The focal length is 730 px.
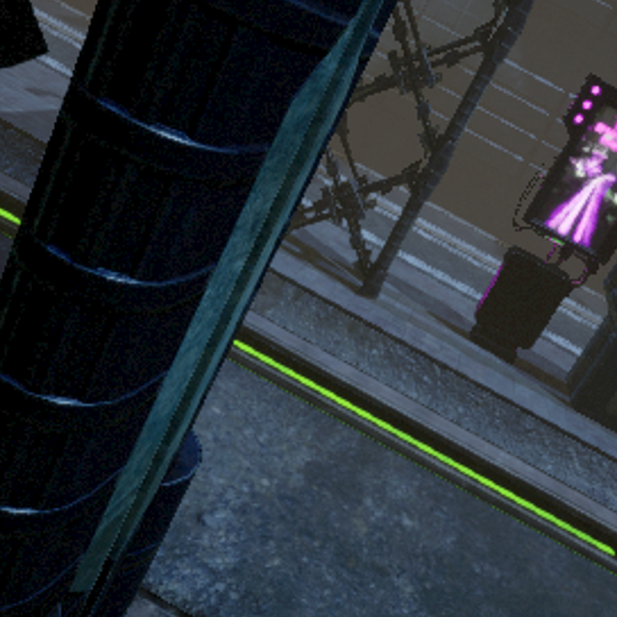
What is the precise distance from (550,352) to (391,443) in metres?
7.04

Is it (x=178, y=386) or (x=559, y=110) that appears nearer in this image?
(x=178, y=386)

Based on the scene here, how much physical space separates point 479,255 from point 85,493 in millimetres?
23278

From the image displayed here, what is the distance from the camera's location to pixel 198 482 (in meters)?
9.85

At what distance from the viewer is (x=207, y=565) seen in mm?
8662

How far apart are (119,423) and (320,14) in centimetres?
82

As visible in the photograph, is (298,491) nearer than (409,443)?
Yes

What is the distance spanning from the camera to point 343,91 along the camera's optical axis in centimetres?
161

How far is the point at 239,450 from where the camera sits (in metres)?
10.8

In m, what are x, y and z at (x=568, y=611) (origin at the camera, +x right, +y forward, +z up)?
(3.94, 10.80, -4.54)

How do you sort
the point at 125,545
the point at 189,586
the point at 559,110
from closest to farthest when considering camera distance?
the point at 125,545 → the point at 189,586 → the point at 559,110

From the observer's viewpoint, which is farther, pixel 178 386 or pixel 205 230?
pixel 178 386

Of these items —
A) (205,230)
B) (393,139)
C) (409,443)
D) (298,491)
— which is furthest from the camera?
(393,139)

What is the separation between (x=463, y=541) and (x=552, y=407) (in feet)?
15.0

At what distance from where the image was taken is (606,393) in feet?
48.5

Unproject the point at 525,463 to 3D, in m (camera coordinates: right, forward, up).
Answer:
(3.89, 12.72, -2.74)

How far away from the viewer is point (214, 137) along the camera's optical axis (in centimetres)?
112

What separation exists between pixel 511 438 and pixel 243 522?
6437 millimetres

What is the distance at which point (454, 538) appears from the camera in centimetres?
1118

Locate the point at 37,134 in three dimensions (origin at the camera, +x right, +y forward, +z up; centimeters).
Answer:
(-543, 1518, 356)

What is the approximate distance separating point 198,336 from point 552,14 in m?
27.1

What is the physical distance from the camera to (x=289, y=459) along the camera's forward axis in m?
11.2

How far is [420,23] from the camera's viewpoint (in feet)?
85.0
